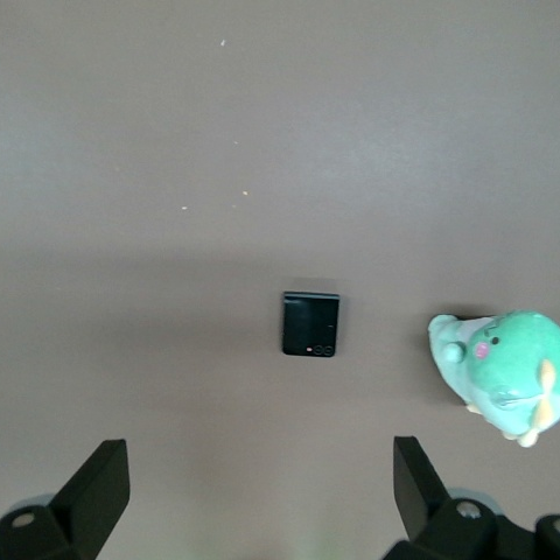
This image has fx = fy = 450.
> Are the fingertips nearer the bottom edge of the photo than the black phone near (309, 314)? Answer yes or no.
Yes.
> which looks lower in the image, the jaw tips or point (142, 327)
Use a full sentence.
In the image, the jaw tips appear lower than point (142, 327).
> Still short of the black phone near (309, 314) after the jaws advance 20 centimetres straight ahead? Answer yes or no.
Yes.
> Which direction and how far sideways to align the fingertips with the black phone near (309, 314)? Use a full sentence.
Centering the tool tip on the black phone near (309, 314) calls for a sideways translation of 39 millimetres to the right.
